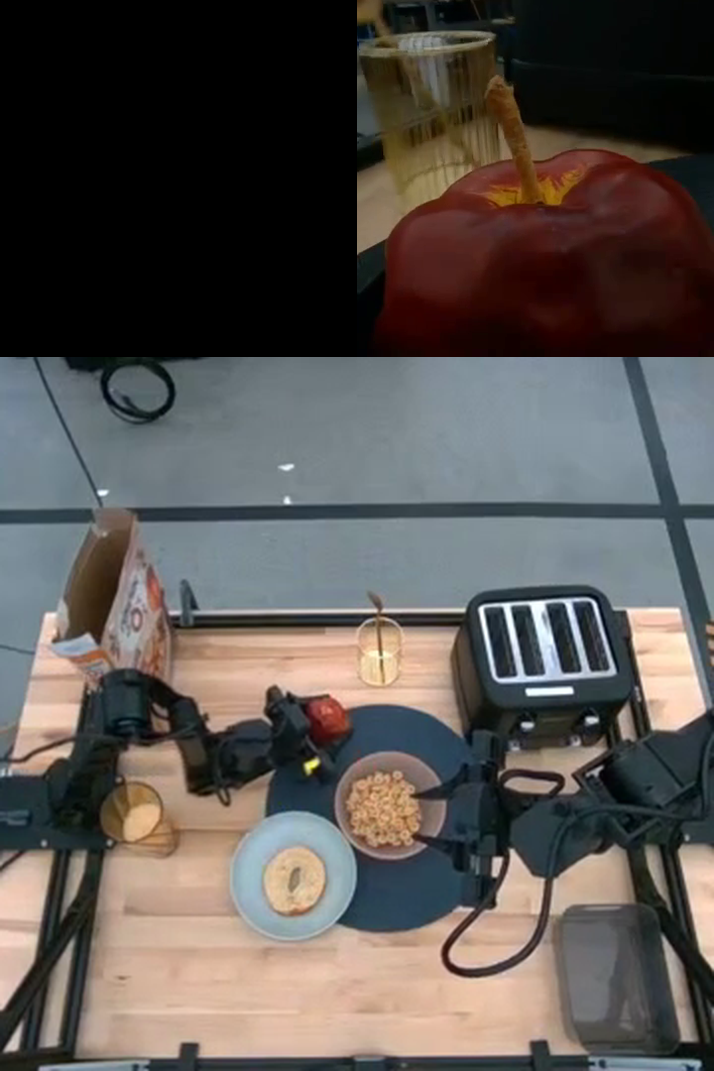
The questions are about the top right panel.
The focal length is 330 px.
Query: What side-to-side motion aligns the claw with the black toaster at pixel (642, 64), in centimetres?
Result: right 8.7
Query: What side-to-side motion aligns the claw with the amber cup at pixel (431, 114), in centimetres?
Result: left 6.2
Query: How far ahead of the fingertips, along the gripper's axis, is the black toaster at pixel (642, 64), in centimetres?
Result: 18.6
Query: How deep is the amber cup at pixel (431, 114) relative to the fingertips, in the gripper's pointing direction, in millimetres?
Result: 87
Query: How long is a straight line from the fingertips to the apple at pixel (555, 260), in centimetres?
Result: 5.1
